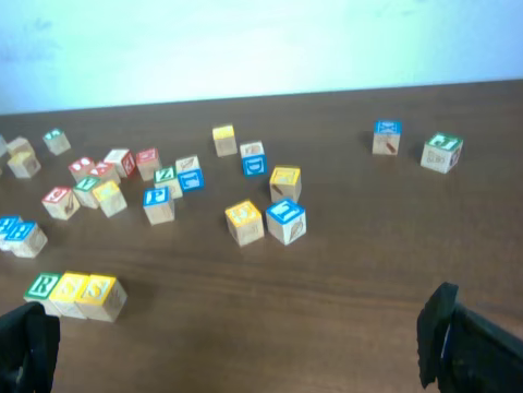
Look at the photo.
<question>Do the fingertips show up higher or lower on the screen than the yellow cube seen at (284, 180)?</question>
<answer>In the photo, the fingertips appear lower than the yellow cube seen at (284, 180).</answer>
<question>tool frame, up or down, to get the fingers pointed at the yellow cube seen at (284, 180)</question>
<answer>In gripper coordinates, the vertical direction toward the yellow cube seen at (284, 180) is down.</answer>
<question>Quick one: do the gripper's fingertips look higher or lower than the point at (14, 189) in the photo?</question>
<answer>The gripper's fingertips are lower in the photo.</answer>
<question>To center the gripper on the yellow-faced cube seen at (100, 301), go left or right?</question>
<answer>left</answer>
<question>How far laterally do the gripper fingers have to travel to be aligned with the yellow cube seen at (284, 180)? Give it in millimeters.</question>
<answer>For the yellow cube seen at (284, 180): 72 mm to the right.</answer>
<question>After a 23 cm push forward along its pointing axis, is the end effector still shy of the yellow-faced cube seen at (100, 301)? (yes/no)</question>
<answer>No.</answer>
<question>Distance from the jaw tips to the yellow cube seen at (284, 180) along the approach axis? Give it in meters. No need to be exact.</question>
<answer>Looks like 0.31 m.</answer>
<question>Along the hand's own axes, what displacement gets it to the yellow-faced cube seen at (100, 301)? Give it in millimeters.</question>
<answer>Using the gripper's own axes, the move from the fingertips to the yellow-faced cube seen at (100, 301) is 112 mm to the left, 154 mm down and 183 mm forward.</answer>
